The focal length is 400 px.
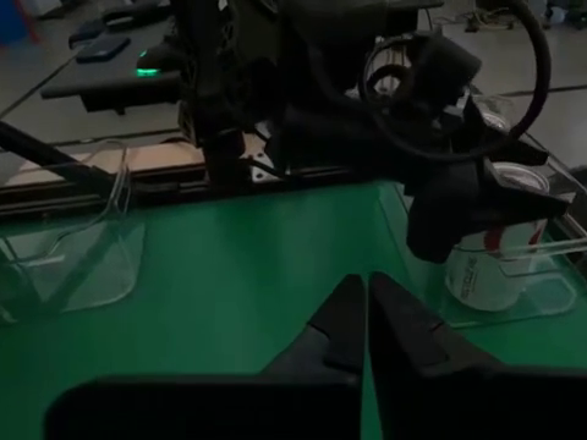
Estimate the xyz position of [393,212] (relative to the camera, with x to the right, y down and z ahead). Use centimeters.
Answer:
(12.2, -1.0, 47.9)

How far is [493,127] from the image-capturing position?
0.29m

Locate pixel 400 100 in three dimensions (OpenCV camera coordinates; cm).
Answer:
(7.1, -7.8, 25.8)

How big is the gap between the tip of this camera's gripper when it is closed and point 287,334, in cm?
26.9

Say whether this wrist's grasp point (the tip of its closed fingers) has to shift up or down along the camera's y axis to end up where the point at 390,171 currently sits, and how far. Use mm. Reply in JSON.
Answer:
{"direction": "up", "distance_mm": 53}

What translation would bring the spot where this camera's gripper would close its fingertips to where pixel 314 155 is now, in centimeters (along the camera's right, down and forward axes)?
(-0.1, -6.5, 18.1)

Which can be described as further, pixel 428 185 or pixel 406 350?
pixel 428 185

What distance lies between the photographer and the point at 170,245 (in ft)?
1.57

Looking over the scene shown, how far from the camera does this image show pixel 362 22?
0.744 ft

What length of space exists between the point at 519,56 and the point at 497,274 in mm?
3587

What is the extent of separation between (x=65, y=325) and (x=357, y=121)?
34.5 cm

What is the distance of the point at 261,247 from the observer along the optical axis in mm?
460

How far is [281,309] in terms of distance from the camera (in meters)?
0.39

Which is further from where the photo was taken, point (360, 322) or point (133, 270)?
point (133, 270)

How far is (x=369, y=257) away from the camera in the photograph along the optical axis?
426 mm

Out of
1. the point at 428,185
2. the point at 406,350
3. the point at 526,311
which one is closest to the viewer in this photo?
the point at 406,350

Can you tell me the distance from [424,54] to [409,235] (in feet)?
0.37

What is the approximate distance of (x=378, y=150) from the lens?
272mm

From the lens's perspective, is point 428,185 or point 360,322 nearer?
point 360,322

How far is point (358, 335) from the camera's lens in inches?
2.73

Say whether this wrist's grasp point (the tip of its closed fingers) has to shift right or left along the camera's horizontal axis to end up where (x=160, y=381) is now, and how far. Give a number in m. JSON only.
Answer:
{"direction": "left", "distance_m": 0.029}

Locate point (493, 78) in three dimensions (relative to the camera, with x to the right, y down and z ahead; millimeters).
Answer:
(1492, -1054, 2871)

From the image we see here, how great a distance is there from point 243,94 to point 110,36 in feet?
3.02

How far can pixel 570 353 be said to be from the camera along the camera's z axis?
1.029ft

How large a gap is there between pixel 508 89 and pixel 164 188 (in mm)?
2884

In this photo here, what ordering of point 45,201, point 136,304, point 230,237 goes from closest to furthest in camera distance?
point 136,304 → point 230,237 → point 45,201

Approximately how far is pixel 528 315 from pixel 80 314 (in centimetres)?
43.3
